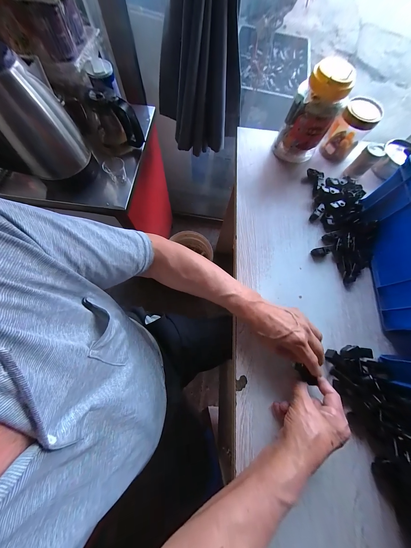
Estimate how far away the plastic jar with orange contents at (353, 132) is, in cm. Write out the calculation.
Endpoints: (373, 99), (325, 159)
Actual size ≈ 19.6 cm
Size in the image = √((373 − 325)² + (159 − 99)²) = 77 px
Focal length ≈ 180 px
Depth = focal length × actual size ÷ size in the image = 180 × 19.6 ÷ 77 = 45.8 cm
